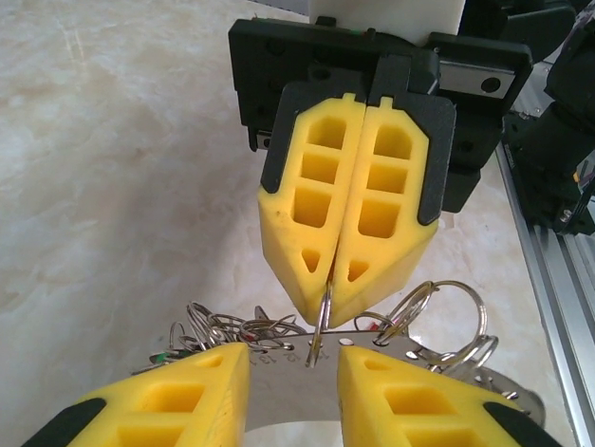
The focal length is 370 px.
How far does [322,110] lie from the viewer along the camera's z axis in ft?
0.370

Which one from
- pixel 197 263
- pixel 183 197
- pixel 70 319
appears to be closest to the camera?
pixel 70 319

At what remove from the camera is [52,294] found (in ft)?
0.773

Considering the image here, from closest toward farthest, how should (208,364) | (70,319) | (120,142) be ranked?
(208,364)
(70,319)
(120,142)

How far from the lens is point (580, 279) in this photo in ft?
1.095

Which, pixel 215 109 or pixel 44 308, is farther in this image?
pixel 215 109

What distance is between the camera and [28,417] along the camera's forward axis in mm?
193

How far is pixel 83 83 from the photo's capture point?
1.229 ft

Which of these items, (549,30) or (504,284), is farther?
(504,284)

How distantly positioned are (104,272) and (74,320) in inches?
1.43

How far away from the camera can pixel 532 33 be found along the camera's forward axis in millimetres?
191

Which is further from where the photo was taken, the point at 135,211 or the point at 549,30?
the point at 135,211

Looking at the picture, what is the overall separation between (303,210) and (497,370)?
0.233 m

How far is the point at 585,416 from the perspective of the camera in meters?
0.253

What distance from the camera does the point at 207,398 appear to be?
66 millimetres

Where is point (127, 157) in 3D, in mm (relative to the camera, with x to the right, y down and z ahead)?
(-148, -58, 323)

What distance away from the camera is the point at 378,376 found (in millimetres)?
74

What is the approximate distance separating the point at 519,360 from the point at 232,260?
0.223 metres

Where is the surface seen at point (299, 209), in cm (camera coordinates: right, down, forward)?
(0.1, -0.4, 11.1)

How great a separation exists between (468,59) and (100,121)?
327mm

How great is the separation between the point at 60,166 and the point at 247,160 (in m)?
0.156

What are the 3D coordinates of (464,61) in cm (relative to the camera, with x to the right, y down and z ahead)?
(5.7, -5.5, 12.8)

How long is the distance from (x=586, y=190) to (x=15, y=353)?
0.480m
